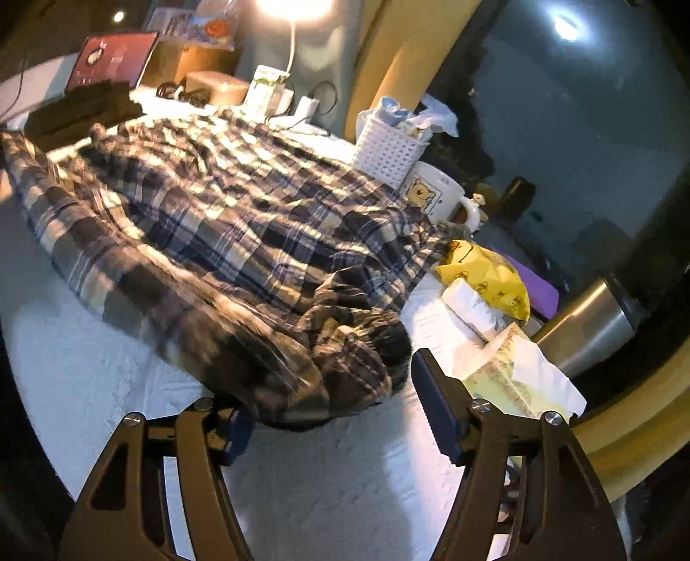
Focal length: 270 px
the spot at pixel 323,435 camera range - 14.8 cm
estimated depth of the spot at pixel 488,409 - 7.1 cm
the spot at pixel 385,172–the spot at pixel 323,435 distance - 38.6 cm
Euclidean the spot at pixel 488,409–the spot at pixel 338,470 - 10.9 cm
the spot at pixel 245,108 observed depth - 47.2 cm
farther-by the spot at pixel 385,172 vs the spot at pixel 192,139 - 9.8 cm
